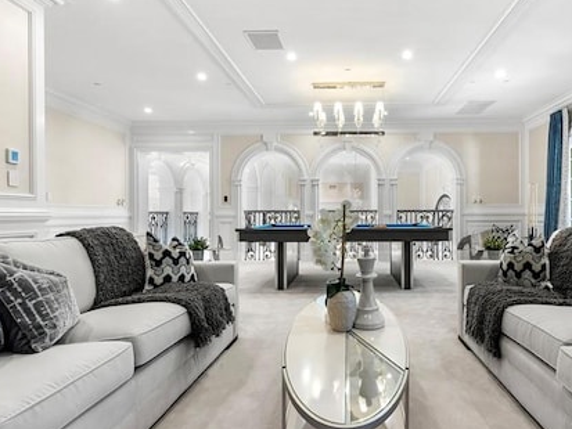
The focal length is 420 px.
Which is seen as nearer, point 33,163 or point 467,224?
point 33,163

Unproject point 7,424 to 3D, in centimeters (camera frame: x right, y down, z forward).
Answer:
(-74, 57, 121)

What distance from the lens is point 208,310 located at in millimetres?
2590

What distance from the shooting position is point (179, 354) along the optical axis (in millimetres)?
2278

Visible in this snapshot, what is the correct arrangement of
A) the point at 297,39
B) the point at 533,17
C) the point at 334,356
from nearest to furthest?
the point at 334,356 → the point at 533,17 → the point at 297,39

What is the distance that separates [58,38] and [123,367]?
4.06 meters

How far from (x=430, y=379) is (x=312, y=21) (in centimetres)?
323

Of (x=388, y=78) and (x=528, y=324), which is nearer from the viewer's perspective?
(x=528, y=324)

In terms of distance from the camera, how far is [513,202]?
741 centimetres

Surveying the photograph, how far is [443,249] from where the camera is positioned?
8363mm

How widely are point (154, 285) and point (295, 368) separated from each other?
172 cm

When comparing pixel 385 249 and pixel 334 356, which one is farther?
pixel 385 249

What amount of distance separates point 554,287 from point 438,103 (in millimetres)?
4564

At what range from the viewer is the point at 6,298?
5.86 feet

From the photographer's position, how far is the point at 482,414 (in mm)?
1887

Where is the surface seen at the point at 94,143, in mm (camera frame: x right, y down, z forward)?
(-3155, -1184, 7594)

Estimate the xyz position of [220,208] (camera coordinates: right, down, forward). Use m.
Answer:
(-1.21, -0.11, 8.34)

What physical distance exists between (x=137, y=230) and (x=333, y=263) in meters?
7.28

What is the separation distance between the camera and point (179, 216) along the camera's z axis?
11.9 meters

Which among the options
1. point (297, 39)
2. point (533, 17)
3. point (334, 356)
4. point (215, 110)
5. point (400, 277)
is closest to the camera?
point (334, 356)

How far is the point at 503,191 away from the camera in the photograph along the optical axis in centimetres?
748

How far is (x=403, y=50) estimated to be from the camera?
448 centimetres

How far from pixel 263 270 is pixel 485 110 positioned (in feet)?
15.3
